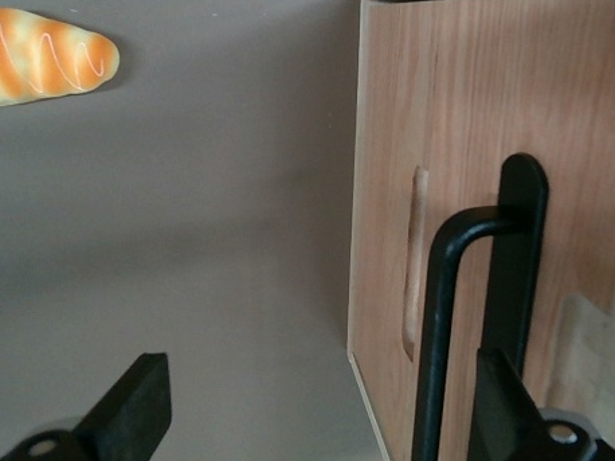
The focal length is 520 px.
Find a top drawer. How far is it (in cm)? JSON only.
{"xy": [502, 200], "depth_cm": 20.0}
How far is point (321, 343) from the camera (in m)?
0.488
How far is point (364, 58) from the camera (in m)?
0.418
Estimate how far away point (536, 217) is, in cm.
17.8
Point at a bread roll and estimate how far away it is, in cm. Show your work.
Position in the image: (14, 59)
Opposite edges: (22, 10), (22, 102)
Size in pixels = 102 - 10 = 92 px
True size ≈ 6.1 cm
Distance = focal length × true size / size in pixels = 520 × 6.1 / 92 = 34.5 cm
